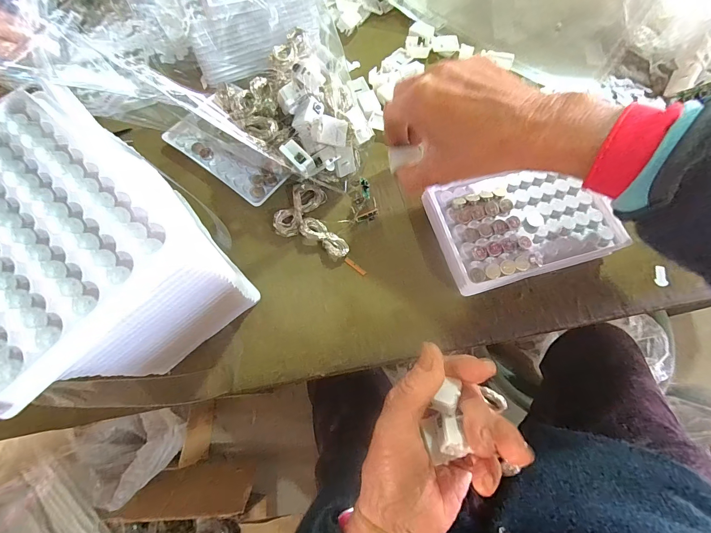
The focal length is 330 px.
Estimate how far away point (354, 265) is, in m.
0.274
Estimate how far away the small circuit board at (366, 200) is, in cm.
29.1
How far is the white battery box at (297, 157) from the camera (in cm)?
25.9
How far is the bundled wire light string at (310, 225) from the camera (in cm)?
28.8
